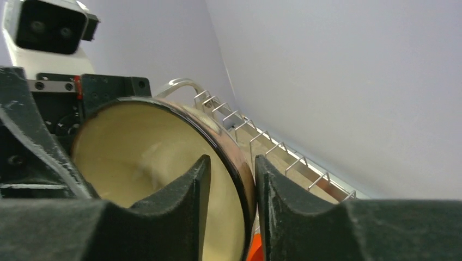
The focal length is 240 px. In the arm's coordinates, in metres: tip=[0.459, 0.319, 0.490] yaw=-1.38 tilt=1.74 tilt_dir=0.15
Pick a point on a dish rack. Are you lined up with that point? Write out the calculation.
Dish rack: at (301, 163)
Spot straight below the gripper: (232, 158)
Error right in the picture ≈ 0.049 m
Error up in the picture ≈ 0.076 m (as if seen from straight overhead; perspective puts the point's pixel below the landing spot)
Picture right, in the arm's axes = (cos(yaw), sin(yaw)) = (cos(-1.38), sin(-1.38)) = (0.190, -0.982)
Picture up, in the arm's axes = (-sin(yaw), cos(yaw)) = (0.982, 0.190)
Move = error right × picture right + error up × picture up = 0.049 × (0.190, -0.982) + 0.076 × (0.982, 0.190) = (0.084, -0.034) m
Goal = tip + move = (0.459, 0.319) + (0.084, -0.034) = (0.543, 0.285) m
Length of the move = √(0.084² + (-0.034)²) = 0.091 m
Lined up (within 0.02 m)? 0.091 ≥ 0.02, so no
